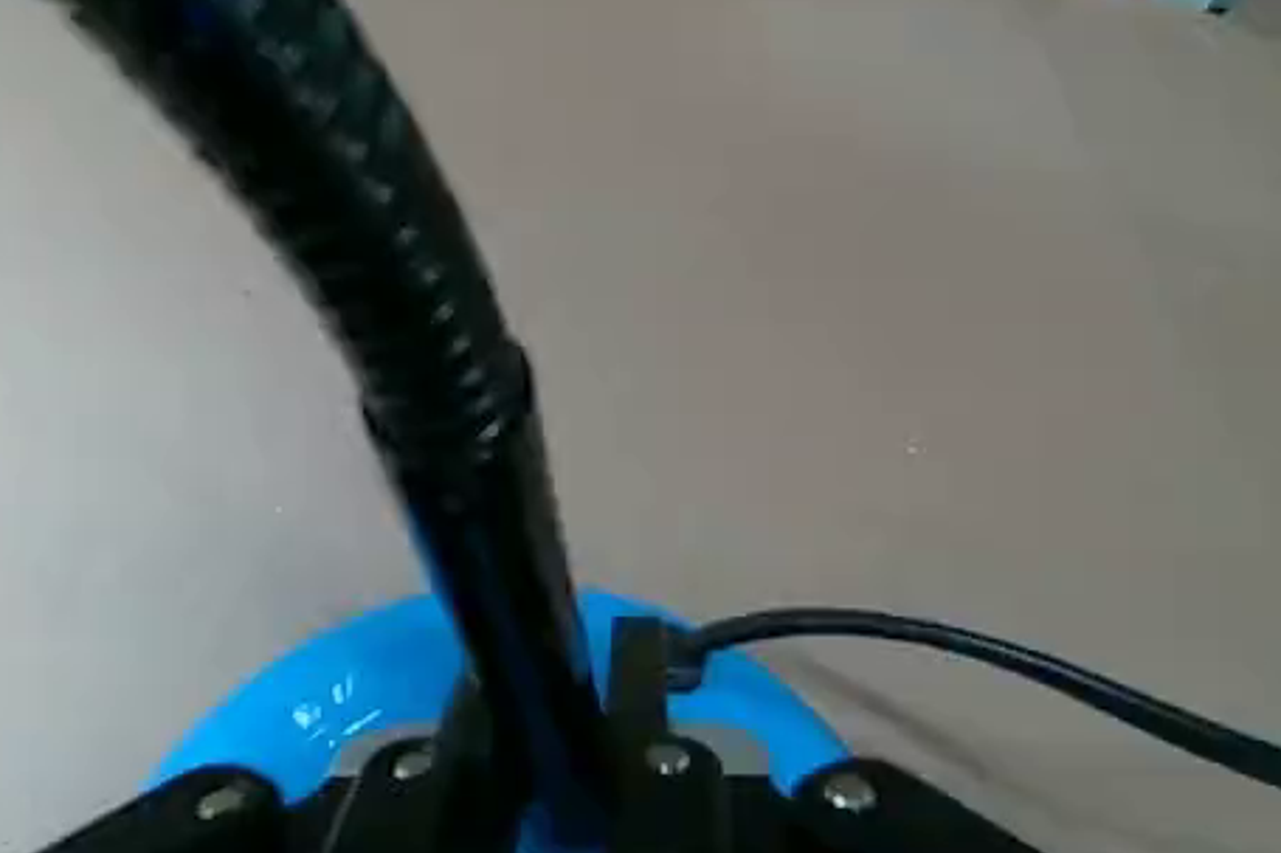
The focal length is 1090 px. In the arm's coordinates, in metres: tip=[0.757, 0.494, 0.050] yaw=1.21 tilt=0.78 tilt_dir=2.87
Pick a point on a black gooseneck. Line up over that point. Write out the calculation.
Black gooseneck: pixel (297, 167)
Where the gripper would land: (611, 742)
Offset right in the image ≈ 0.004 m
Offset up in the image ≈ -0.016 m, ignoring height (the point only appears above the landing spot because of the viewpoint)
Image right, in the arm's axes = (cos(yaw), sin(yaw)) = (cos(1.21), sin(1.21)) = (0.353, 0.936)
Image up, in the arm's axes = (-sin(yaw), cos(yaw)) = (-0.936, 0.353)
Move = offset right * image right + offset up * image up = 0.004 * (0.353, 0.936) + (-0.016) * (-0.936, 0.353) = (0.016, -0.002) m
Goal = tip + move = (0.757, 0.494) + (0.016, -0.002) = (0.773, 0.492) m
Distance to move = sqrt(0.016^2 + (-0.002)^2) = 0.016 m
Lined up already (within 0.02 m)? 0.016 < 0.02, so yes
